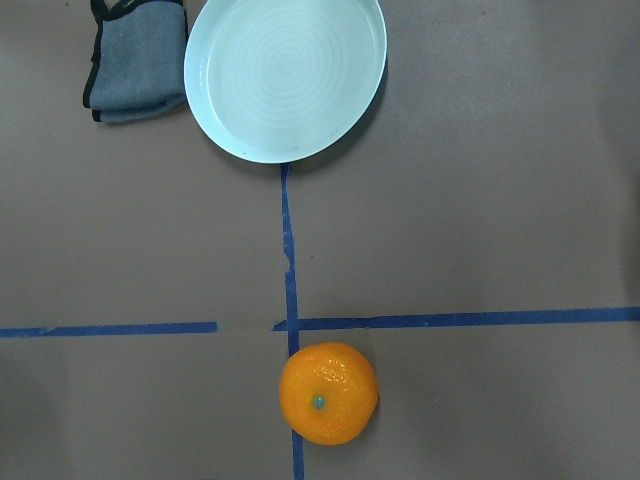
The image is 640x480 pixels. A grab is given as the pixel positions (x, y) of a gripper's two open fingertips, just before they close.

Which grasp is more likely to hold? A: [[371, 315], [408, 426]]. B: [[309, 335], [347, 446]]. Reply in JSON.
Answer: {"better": "B", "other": "misses"}

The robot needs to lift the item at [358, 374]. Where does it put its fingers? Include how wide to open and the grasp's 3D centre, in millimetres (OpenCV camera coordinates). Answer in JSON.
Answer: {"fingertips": [[293, 344], [370, 435]], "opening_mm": 90, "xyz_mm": [7, 117, 360]}

